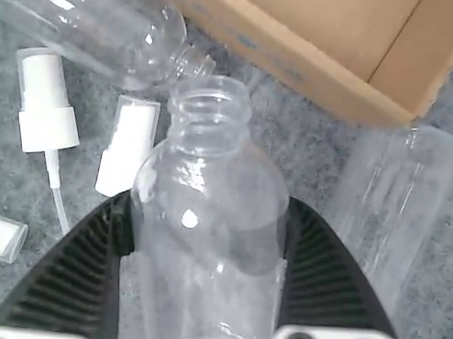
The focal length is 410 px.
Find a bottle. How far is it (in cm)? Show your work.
Location: (210, 199)
Opposite edges: (133, 218), (284, 218)
Span in the image = 284 − 133 = 151 px
Actual span ≈ 4.4 cm
Distance = focal length × actual span / span in the image = 410 × 4.4 / 151 = 11.9 cm
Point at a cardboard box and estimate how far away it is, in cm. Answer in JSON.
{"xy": [361, 12], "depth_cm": 19.4}
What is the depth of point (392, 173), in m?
0.200
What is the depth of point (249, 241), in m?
0.114
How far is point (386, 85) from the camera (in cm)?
17.5
